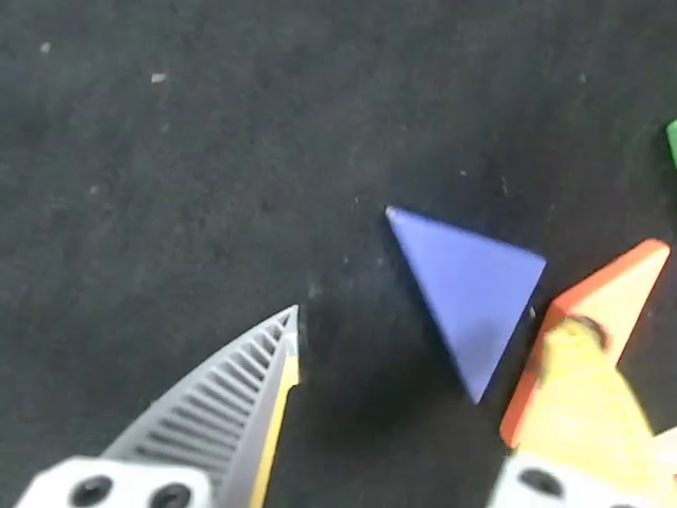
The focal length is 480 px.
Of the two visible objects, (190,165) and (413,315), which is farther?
(413,315)

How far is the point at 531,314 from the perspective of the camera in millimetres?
145

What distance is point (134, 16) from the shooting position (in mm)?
109

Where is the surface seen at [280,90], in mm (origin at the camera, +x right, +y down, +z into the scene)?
(-11, -38, 117)

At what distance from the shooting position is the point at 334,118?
0.396 feet

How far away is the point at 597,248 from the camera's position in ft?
0.464

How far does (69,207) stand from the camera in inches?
4.71

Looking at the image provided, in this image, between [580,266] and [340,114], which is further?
[580,266]

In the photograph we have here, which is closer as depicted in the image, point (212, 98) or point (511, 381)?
point (212, 98)

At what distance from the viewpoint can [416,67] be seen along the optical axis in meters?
0.120

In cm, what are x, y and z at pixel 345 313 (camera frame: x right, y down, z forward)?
(0.5, 1.9, 13.8)

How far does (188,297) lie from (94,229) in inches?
1.15

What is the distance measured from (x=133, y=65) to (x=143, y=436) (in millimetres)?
81

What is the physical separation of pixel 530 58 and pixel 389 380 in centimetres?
9.7

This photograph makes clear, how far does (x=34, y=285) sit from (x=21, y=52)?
5.6cm

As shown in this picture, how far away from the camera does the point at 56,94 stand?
0.112 metres

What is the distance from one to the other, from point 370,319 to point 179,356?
0.181 ft

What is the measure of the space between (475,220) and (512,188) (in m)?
0.013

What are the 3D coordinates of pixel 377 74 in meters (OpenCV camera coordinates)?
(0.012, -0.043, 0.119)

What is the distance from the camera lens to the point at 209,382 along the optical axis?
97mm

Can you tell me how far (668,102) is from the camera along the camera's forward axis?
13.0cm
